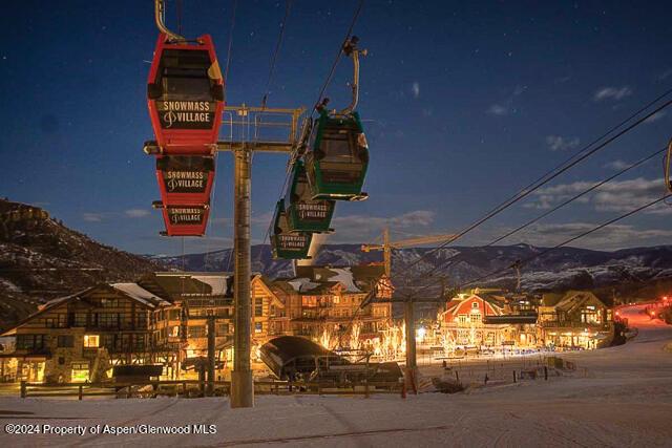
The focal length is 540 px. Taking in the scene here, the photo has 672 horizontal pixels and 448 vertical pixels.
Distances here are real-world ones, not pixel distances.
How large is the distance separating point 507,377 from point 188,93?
140 feet

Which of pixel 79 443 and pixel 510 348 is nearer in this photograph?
pixel 79 443

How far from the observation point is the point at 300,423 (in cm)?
1260

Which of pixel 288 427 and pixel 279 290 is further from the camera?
pixel 279 290

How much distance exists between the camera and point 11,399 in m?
20.0

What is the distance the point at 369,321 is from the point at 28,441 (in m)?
67.9

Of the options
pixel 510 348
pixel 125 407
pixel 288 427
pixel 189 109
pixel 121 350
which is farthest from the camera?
pixel 510 348

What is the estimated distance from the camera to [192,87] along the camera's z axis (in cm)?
991

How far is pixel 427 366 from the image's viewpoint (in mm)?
57406

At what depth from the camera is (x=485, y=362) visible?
5997 centimetres

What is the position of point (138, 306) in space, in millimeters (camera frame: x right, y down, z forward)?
(-17824, 7470, 48812)

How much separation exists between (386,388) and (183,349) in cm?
2911

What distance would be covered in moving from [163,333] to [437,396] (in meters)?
37.6

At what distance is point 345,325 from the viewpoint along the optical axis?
7338 centimetres

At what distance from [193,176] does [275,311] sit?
56.2 metres

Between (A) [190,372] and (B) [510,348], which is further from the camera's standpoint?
(B) [510,348]

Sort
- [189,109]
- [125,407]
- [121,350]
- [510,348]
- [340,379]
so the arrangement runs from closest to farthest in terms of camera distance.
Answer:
[189,109] < [125,407] < [340,379] < [121,350] < [510,348]

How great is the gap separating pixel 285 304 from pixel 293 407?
2263 inches

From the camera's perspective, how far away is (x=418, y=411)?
14602 millimetres

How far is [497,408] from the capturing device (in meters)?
16.0

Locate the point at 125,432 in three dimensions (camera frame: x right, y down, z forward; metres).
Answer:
(-4.62, 4.58, 11.88)

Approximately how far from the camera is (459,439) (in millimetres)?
10523

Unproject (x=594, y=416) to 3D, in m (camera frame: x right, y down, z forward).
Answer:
(6.57, 4.87, 13.75)
